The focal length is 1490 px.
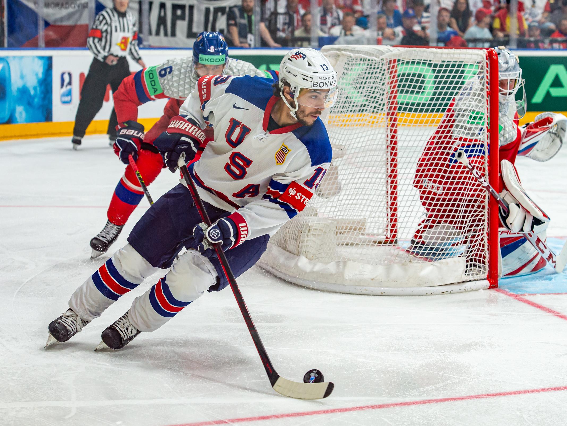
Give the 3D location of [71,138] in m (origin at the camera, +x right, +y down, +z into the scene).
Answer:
(-2.46, -0.86, 17.31)

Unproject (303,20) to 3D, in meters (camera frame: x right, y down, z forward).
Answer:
(0.25, -2.43, 18.89)

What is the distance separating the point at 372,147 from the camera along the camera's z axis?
10634 millimetres

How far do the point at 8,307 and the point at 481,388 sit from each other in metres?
2.30

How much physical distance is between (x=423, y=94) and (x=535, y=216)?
122 cm

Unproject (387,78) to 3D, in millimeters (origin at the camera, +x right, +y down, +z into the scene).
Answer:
(516, -671, 7438)

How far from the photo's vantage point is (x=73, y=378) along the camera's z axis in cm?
471

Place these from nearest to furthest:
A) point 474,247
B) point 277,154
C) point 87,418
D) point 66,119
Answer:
1. point 87,418
2. point 277,154
3. point 474,247
4. point 66,119

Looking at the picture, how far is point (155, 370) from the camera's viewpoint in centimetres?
489

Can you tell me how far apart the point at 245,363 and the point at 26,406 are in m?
1.05

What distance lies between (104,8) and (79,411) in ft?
44.0

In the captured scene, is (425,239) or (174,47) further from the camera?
(174,47)

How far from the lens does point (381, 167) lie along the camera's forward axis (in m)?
7.54

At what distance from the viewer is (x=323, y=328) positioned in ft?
19.4

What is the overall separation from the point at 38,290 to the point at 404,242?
2.47m

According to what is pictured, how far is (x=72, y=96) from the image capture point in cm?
1682

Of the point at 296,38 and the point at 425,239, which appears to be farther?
the point at 296,38

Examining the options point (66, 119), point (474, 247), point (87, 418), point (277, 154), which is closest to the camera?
point (87, 418)

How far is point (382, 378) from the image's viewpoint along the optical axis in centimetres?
487

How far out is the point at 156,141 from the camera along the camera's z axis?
5218mm

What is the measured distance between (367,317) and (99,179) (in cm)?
659

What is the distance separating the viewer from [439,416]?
14.1 feet

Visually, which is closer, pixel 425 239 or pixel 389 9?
pixel 425 239
